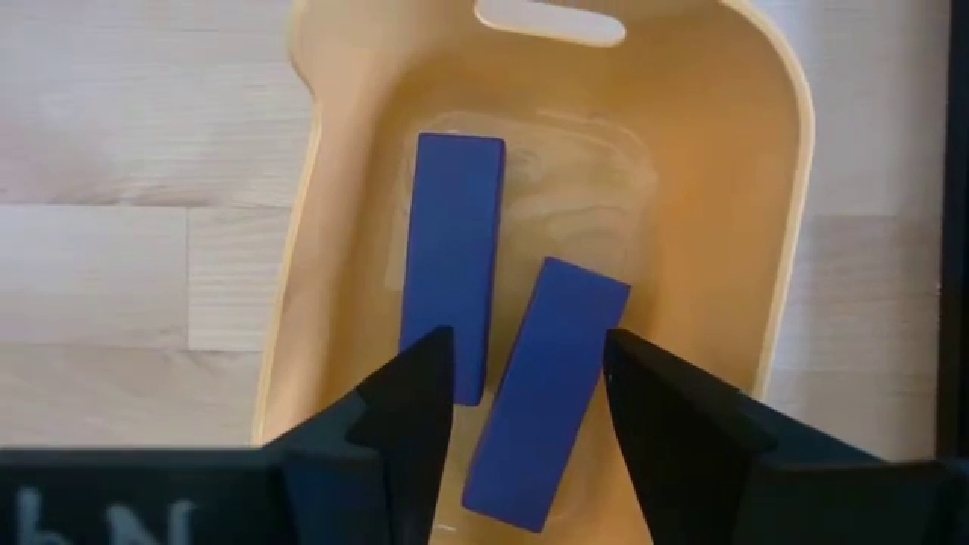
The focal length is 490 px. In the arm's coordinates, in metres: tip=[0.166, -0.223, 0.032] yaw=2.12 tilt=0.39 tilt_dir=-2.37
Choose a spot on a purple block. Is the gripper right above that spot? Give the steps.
Purple block: at (541, 385)
Going straight down, the gripper lands at: (529, 336)
Error right in the image ≈ 0.004 m
Error up in the image ≈ -0.013 m
Image right, in the arm's axes = (cos(yaw), sin(yaw)) = (cos(2.12), sin(2.12)) = (-0.522, 0.853)
Image up, in the arm's axes = (-sin(yaw), cos(yaw)) = (-0.853, -0.522)
Move = error right × image right + error up × image up = 0.004 × (-0.522, 0.853) + (-0.013) × (-0.853, -0.522) = (0.009, 0.010) m
Target = tip + move = (0.166, -0.223) + (0.009, 0.010) = (0.175, -0.213) m
Length of the move = √(0.009² + 0.010²) = 0.013 m
Lined up (within 0.02 m)? 0.013 < 0.02, so yes
